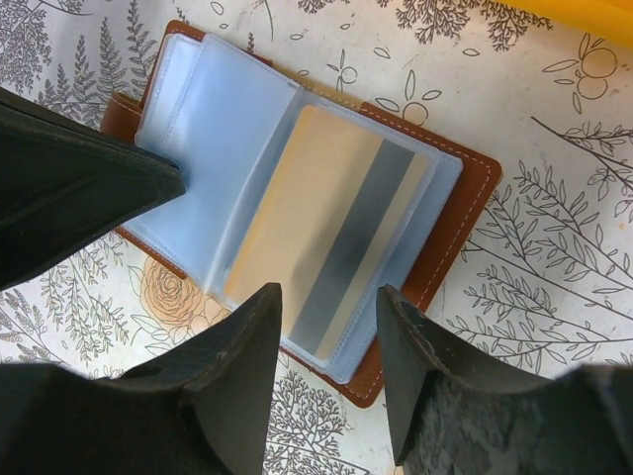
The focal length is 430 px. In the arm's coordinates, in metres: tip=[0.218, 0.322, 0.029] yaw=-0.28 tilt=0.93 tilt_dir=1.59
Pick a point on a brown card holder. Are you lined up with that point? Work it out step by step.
Brown card holder: pixel (479, 178)
Going straight down, the gripper lands at: (342, 290)
Error right in the image ~ 0.049 m
Error up in the image ~ 0.041 m
Image right, in the arm's axes = (cos(yaw), sin(yaw)) = (cos(-0.28), sin(-0.28)) = (0.961, -0.276)
Image up, in the arm's axes = (-sin(yaw), cos(yaw)) = (0.276, 0.961)
Move = error right * image right + error up * image up = 0.049 * (0.961, -0.276) + 0.041 * (0.276, 0.961) = (0.058, 0.026) m
New position = tip + move = (0.218, 0.322) + (0.058, 0.026) = (0.276, 0.348) m
Distance to move = sqrt(0.058**2 + 0.026**2) = 0.064 m
Lined up (within 0.02 m)? 0.064 >= 0.02, so no
